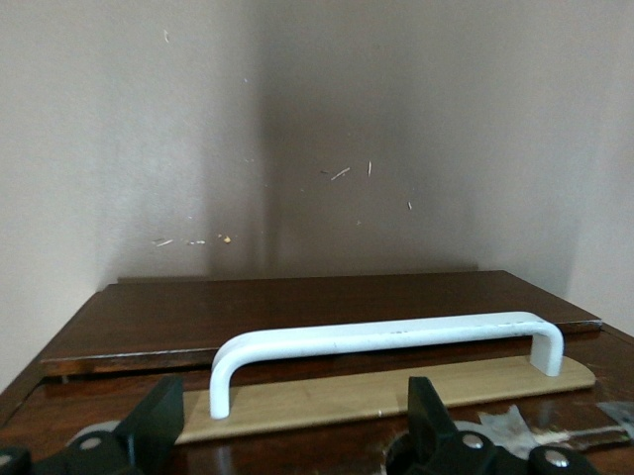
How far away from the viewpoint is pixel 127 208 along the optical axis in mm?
272

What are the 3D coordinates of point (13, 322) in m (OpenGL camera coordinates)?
(-0.220, -0.058, -0.273)

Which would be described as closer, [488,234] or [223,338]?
[223,338]

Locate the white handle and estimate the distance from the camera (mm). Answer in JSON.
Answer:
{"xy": [385, 341], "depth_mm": 165}

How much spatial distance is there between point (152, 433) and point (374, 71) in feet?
0.88

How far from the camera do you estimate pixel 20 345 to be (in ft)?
0.91

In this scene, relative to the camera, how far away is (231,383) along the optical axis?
0.578 feet

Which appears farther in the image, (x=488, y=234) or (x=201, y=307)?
(x=488, y=234)

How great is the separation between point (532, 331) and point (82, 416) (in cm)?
20.1

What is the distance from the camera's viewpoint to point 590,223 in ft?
1.19

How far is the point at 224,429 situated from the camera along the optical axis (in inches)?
5.82

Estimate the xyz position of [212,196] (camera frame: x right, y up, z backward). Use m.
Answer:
(-0.079, 0.033, -0.283)

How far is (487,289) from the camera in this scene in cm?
29.3

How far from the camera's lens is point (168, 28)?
25.0 centimetres

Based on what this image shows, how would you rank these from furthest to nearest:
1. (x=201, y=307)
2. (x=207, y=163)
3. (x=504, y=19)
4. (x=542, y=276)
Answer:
(x=542, y=276) > (x=504, y=19) > (x=207, y=163) > (x=201, y=307)

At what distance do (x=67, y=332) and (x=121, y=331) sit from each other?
2.7 cm

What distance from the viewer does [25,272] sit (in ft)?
0.88

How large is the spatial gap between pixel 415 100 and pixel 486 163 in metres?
0.09
